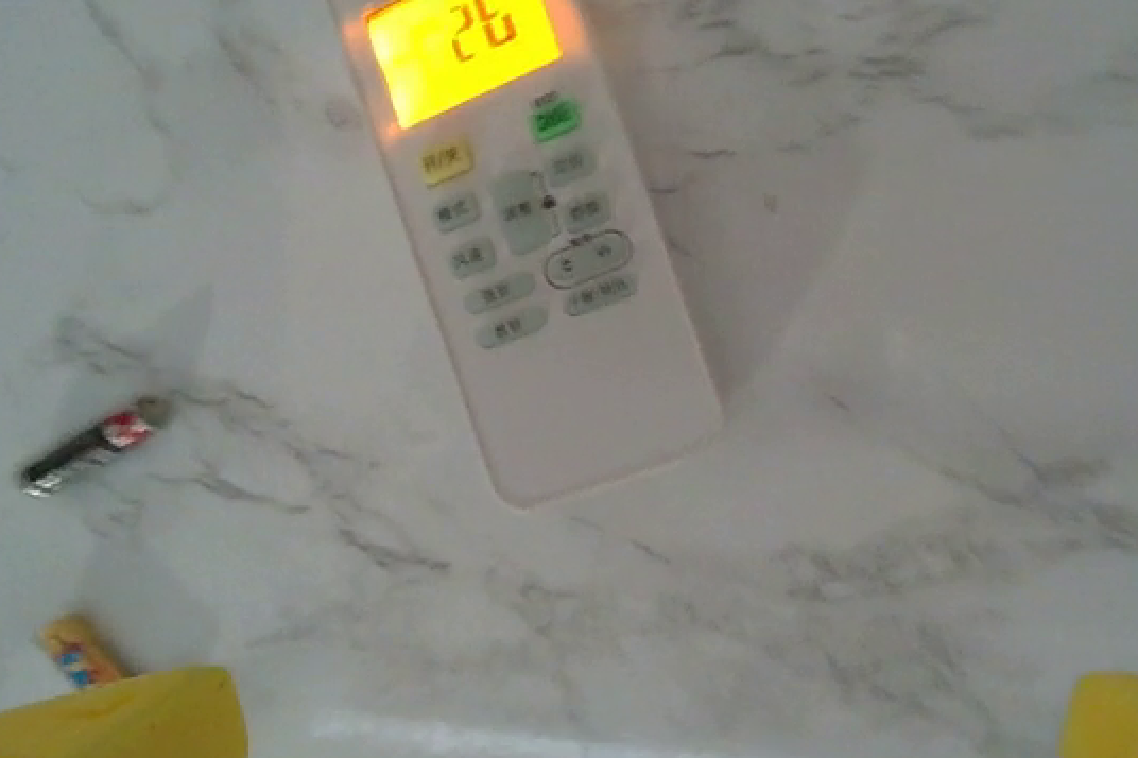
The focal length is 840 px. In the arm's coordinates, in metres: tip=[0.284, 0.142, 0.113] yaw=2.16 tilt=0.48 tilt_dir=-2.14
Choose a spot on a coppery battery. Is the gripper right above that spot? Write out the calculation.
Coppery battery: at (79, 652)
Spot straight below the gripper: (743, 552)
Gap right in the picture ≈ -0.172 m
Gap up in the picture ≈ -0.032 m
Picture right, in the arm's axes = (cos(yaw), sin(yaw)) = (cos(2.16), sin(2.16)) = (-0.556, 0.831)
Picture up, in the arm's axes = (-sin(yaw), cos(yaw)) = (-0.831, -0.556)
Move = gap right × picture right + gap up × picture up = -0.172 × (-0.556, 0.831) + (-0.032) × (-0.831, -0.556) = (0.122, -0.125) m
Goal = tip + move = (0.284, 0.142) + (0.122, -0.125) = (0.406, 0.017) m
Distance to move = √(0.122² + (-0.125)²) = 0.175 m
Lined up (within 0.02 m)? 0.175 ≥ 0.02, so no
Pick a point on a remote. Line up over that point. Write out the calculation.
Remote: at (527, 192)
Spot straight below the gripper: (743, 552)
Gap right in the picture ≈ -0.045 m
Gap up in the picture ≈ 0.079 m
Picture right, in the arm's axes = (cos(yaw), sin(yaw)) = (cos(2.16), sin(2.16)) = (-0.556, 0.831)
Picture up, in the arm's axes = (-sin(yaw), cos(yaw)) = (-0.831, -0.556)
Move = gap right × picture right + gap up × picture up = -0.045 × (-0.556, 0.831) + 0.079 × (-0.831, -0.556) = (-0.041, -0.081) m
Goal = tip + move = (0.284, 0.142) + (-0.041, -0.081) = (0.243, 0.061) m
Distance to move = √((-0.041)² + (-0.081)²) = 0.091 m
Lined up before the move (within 0.02 m)? 0.091 ≥ 0.02, so no
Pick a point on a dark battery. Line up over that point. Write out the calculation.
Dark battery: at (92, 446)
Spot straight below the gripper: (743, 552)
Gap right in the picture ≈ -0.164 m
Gap up in the picture ≈ 0.022 m
Picture right, in the arm's axes = (cos(yaw), sin(yaw)) = (cos(2.16), sin(2.16)) = (-0.556, 0.831)
Picture up, in the arm's axes = (-sin(yaw), cos(yaw)) = (-0.831, -0.556)
Move = gap right × picture right + gap up × picture up = -0.164 × (-0.556, 0.831) + 0.022 × (-0.831, -0.556) = (0.073, -0.149) m
Goal = tip + move = (0.284, 0.142) + (0.073, -0.149) = (0.357, -0.007) m
Distance to move = √(0.073² + (-0.149)²) = 0.166 m
Lined up before the move (within 0.02 m)? 0.166 ≥ 0.02, so no
